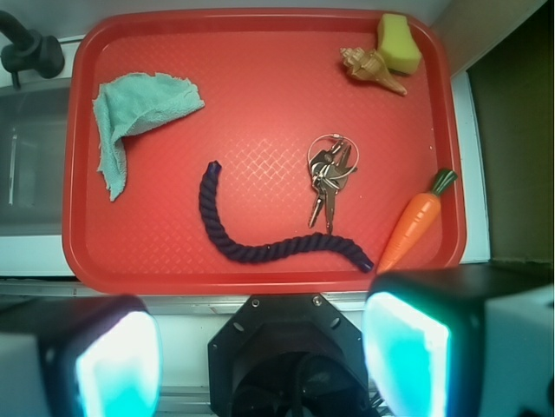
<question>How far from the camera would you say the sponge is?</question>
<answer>29.2cm</answer>
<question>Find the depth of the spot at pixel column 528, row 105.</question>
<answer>25.1cm</answer>
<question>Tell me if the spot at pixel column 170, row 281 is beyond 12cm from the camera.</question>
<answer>yep</answer>
